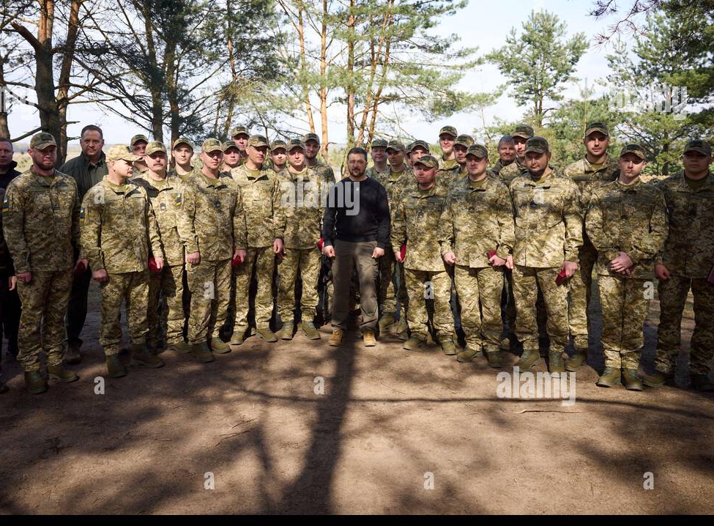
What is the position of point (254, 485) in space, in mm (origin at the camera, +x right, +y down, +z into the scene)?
(-694, 1481, 3474)

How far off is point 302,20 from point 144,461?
18.9 meters

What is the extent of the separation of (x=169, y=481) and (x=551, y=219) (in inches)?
170

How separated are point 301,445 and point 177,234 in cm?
289

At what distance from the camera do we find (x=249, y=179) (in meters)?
6.47

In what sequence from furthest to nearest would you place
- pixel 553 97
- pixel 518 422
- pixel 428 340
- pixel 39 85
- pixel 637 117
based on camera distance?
pixel 553 97
pixel 637 117
pixel 39 85
pixel 428 340
pixel 518 422

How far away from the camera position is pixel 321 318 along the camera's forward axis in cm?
767

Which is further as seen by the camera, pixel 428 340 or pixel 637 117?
pixel 637 117

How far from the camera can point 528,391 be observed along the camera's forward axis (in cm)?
525

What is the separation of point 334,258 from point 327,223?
1.54ft

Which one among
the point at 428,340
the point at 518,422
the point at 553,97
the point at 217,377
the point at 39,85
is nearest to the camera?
the point at 518,422

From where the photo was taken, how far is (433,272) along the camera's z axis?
242 inches

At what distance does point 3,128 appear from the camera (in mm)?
12858

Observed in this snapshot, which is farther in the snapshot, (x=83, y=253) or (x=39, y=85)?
(x=39, y=85)

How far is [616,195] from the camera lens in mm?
5270

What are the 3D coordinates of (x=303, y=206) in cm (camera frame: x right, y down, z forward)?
(-71, -75, 660)

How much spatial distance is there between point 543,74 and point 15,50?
32523 millimetres

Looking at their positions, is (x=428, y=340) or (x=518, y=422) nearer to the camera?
(x=518, y=422)

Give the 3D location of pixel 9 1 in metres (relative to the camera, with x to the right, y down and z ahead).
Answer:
(-8.01, -6.03, 10.83)

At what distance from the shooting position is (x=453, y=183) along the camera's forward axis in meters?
6.27

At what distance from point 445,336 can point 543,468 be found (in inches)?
104

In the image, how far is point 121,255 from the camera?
16.9 feet

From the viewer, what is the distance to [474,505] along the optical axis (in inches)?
132
